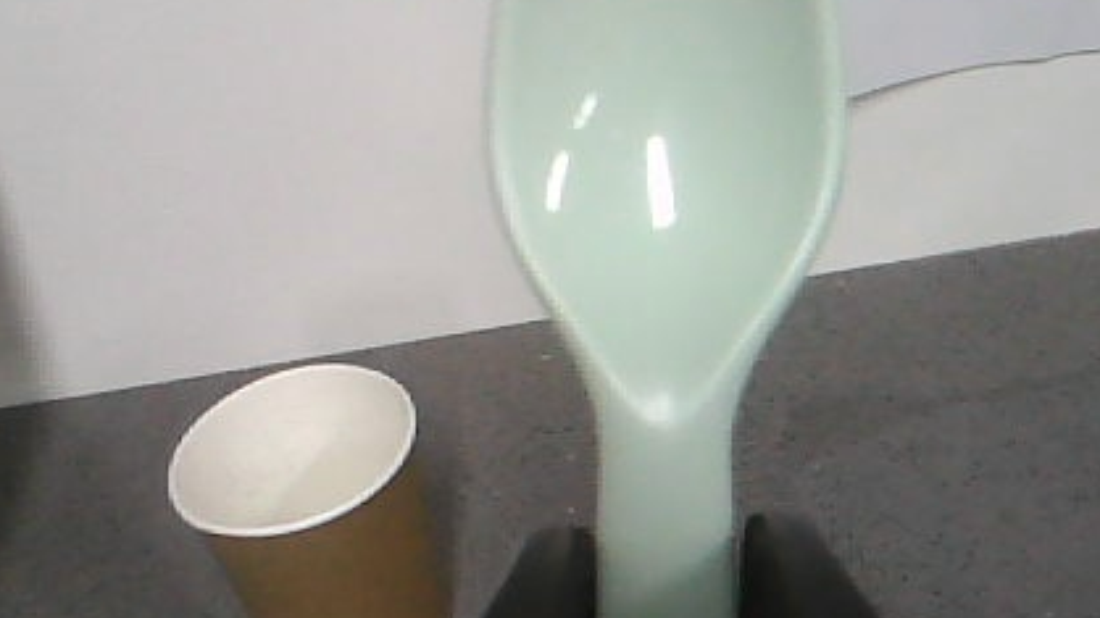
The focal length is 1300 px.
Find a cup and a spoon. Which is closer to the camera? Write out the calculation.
Cup: at (296, 477), depth ≈ 51.6 cm
Spoon: at (669, 103), depth ≈ 13.3 cm
Compare the depths: 13.3 < 51.6
Answer: spoon
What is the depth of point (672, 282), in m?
0.123
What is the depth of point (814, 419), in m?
0.642
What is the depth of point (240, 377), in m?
0.728
